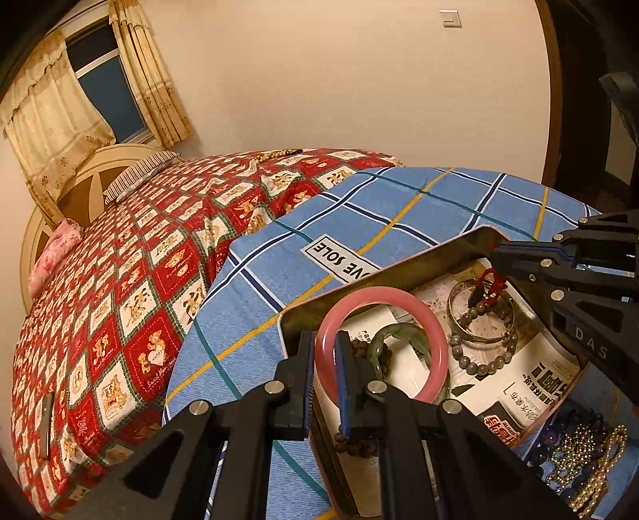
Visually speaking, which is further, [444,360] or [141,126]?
[141,126]

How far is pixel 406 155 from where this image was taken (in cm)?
120.1

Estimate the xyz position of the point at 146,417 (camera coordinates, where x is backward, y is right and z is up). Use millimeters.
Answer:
(-215, -226, -183)

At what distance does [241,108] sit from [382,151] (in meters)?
1.325

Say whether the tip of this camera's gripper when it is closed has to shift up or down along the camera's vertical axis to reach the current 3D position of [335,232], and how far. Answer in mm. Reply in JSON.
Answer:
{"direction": "up", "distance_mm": 83}

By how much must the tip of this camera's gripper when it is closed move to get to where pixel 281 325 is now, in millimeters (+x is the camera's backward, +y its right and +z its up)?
(-32, -27, 1)

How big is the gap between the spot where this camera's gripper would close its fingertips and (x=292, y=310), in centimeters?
4.4

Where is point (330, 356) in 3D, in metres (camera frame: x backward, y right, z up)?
(-0.115, 0.004, -0.039)

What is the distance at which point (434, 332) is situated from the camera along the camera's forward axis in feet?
0.428

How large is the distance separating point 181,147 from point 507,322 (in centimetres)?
235.0

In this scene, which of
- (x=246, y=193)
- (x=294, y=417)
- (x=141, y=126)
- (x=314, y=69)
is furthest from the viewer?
(x=141, y=126)

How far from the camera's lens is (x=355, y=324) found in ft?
0.650

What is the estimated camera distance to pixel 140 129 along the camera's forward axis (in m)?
1.335

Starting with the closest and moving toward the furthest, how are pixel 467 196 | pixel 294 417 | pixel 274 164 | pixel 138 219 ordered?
pixel 294 417
pixel 467 196
pixel 274 164
pixel 138 219

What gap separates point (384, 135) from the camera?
1.189 m

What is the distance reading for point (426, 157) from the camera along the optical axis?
1129 millimetres

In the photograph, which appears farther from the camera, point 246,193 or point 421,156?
point 421,156

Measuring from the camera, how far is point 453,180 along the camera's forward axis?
0.292m

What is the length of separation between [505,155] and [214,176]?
4.071 feet

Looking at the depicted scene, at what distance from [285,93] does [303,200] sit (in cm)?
150.1

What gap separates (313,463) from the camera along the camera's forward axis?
0.422 feet

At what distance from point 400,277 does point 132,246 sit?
25.19 inches

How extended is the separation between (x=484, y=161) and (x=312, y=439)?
1315mm

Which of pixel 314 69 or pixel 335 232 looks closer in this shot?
pixel 335 232

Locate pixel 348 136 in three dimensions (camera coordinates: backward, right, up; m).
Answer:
(-1.339, 0.166, 0.860)

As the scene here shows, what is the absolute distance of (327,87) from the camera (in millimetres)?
1148

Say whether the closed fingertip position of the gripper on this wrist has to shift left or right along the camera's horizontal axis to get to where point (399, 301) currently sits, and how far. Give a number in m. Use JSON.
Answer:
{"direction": "right", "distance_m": 0.045}
